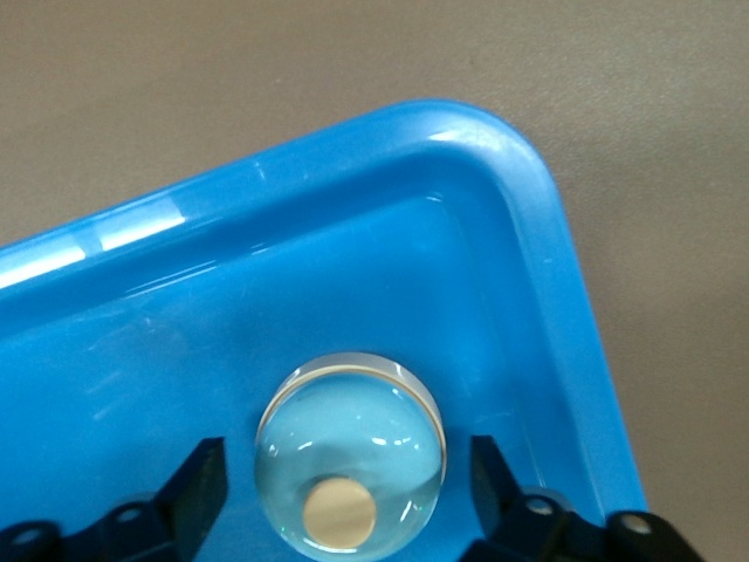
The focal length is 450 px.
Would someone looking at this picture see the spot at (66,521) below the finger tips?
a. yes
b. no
a
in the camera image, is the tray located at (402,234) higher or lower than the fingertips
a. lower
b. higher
b
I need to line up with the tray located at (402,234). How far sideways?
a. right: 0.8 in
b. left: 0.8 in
a
